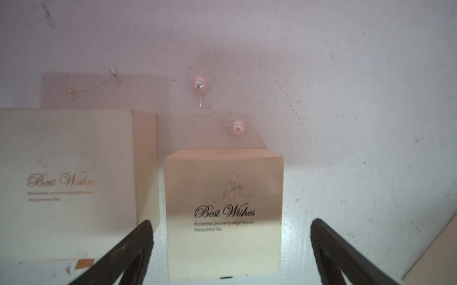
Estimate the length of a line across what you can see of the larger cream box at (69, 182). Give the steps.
Actual size ~ 9.0 cm
Opposite edges: (69, 110), (69, 258)
Apparent size = 258 - 110 = 148 px
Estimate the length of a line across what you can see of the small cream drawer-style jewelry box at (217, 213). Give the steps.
Actual size ~ 8.0 cm
Opposite edges: (166, 215), (282, 212)
Apparent size = sqrt((282 - 166)**2 + (215 - 212)**2) = 116 px
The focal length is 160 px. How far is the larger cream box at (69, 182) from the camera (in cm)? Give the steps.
Distance from the camera = focal length * actual size / apparent size = 160 * 9.0 / 148 = 9.7 cm
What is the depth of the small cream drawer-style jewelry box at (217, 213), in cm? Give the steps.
Distance from the camera = focal length * actual size / apparent size = 160 * 8.0 / 116 = 11.0 cm
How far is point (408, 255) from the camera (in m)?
0.157
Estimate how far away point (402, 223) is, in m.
0.153
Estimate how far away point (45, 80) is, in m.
0.125
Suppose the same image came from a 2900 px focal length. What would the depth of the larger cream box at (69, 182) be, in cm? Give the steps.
Distance from the camera = focal length * actual size / apparent size = 2900 * 9.0 / 148 = 176.4 cm
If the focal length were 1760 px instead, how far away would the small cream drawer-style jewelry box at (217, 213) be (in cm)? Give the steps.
Distance from the camera = focal length * actual size / apparent size = 1760 * 8.0 / 116 = 121.4 cm
